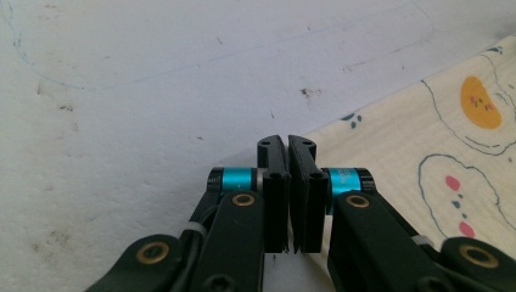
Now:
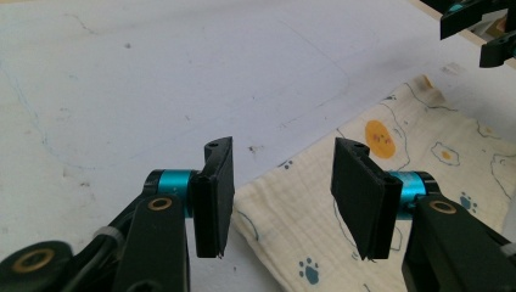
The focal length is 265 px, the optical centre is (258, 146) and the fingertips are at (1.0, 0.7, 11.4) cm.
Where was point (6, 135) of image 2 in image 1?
out of view
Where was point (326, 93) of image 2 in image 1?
[405, 36]
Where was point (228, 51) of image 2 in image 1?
out of view
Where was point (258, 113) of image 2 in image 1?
[315, 49]
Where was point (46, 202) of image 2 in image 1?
[7, 125]
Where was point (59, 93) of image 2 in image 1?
out of view
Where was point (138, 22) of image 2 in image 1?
out of view
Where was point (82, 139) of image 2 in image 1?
[71, 48]
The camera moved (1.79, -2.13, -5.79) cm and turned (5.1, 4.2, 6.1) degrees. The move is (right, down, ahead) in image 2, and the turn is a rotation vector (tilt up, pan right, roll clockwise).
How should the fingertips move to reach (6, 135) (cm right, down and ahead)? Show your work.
In image 1: out of view, so can't triangulate
Depth ≈ 17.0 cm
Right of the camera = (x - centre x) · depth / focal length = (6 - 258) · 17.0 / 265 = -16.2 cm
Down from the camera = (y - centre y) · depth / focal length = (135 - 146) · 17.0 / 265 = -0.7 cm
Offset = (right, down, depth) - fingertips = (-16.2, -0.7, 17.0) - (1.0, 0.7, 11.4) = (-17.2, -1.4, 5.6) cm
Is that point where the fingertips would close? no
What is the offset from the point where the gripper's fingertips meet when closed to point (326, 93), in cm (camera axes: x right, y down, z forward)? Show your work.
In image 1: (405, 36)
Lens distortion: small
Corrected for the turn = (405, 36) rotated by (-5.1, -4.2, -6.1) degrees = (366, 53)
Parallax in x = 366 - 326 = 40 px
Pixels from centre = 366 - 258 = 108 px
Depth = (focal length · move right - pixels from centre · move ahead) / parallax = (265 · 1.79 - 108 · (-5.79)) / 40 = (474.35 - (-625.32)) / 40 = 1099.67 / 40 = 27.5 cm
Right of the camera = (x - centre x) · depth / focal length = (326 - 258) · 27.5 / 265 = 7.1 cm
Down from the camera = (y - centre y) · depth / focal length = (93 - 146) · 27.5 / 265 = -5.5 cm
Offset = (right, down, depth) - fingertips = (7.1, -5.5, 27.5) - (1.0, 0.7, 11.4) = (6.1, -6.2, 16.1) cm
Is that point where the fingertips would close? no
